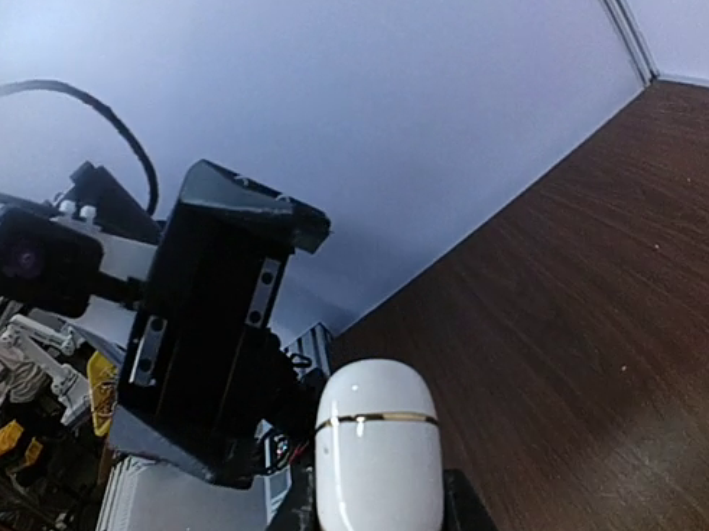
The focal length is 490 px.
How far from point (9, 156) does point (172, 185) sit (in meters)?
0.272

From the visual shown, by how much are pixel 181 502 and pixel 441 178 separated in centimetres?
64.5

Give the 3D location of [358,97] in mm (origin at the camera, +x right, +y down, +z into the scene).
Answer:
(5, -237, 664)

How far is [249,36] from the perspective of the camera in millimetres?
604

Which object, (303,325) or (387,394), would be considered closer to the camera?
(387,394)

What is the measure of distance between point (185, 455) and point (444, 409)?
0.396m

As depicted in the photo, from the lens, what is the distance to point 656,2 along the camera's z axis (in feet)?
1.865

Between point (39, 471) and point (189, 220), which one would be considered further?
point (39, 471)

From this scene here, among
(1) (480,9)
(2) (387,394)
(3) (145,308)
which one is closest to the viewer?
(2) (387,394)

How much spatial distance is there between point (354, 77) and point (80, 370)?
113.8 centimetres

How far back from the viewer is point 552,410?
410mm

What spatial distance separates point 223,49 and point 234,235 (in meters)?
0.493

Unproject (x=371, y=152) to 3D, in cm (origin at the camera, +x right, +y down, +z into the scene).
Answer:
(2.5, -16.4, 69.7)

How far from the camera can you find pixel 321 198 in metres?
0.712

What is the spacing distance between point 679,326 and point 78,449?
12.259ft

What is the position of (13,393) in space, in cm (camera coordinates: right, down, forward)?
(-211.7, 82.5, 248.0)

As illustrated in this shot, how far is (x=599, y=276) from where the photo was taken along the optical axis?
485mm

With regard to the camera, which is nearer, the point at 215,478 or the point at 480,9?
the point at 215,478

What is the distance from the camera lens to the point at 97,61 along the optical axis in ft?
1.891

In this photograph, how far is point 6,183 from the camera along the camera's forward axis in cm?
61.1

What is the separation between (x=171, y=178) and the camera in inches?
25.95

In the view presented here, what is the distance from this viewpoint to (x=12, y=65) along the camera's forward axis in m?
0.548

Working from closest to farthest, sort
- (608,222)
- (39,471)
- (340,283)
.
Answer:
(608,222) → (340,283) → (39,471)
